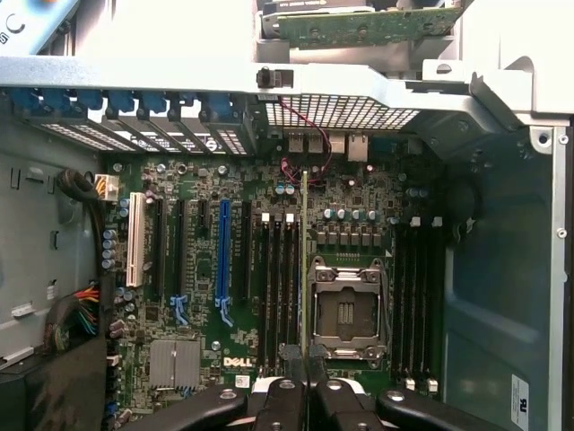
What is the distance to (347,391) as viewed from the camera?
96mm

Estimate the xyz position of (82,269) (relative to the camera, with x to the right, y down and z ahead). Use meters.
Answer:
(-0.183, 0.045, 0.316)

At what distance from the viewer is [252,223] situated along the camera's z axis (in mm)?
332

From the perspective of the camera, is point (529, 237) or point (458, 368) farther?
point (458, 368)

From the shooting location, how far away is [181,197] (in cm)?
33.7

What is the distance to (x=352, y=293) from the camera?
13.04 inches

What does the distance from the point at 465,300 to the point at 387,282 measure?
67 mm

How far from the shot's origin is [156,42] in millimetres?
354

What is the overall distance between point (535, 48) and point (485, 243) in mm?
233

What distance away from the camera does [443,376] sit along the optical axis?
1.072ft

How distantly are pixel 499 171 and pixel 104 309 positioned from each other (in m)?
0.34

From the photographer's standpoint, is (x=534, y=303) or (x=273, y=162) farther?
(x=273, y=162)

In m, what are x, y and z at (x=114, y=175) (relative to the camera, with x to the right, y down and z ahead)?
(-0.165, -0.042, 0.338)

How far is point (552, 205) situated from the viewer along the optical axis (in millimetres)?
189

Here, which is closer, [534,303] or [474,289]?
[534,303]

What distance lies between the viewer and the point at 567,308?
0.18 m

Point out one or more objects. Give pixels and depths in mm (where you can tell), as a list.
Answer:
- processor socket (348, 310): 331 mm
- ram (305, 260)

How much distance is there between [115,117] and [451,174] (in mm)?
284
